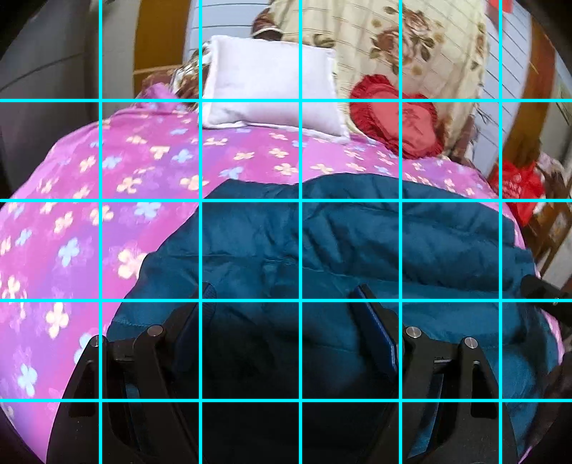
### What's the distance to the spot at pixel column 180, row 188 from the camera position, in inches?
11.2

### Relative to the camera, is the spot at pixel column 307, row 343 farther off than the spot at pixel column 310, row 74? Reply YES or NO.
NO

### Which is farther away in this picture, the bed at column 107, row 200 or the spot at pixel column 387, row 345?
bed at column 107, row 200

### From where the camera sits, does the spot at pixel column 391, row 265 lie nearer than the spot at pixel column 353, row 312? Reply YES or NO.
NO

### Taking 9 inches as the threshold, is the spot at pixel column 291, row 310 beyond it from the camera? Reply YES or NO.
NO

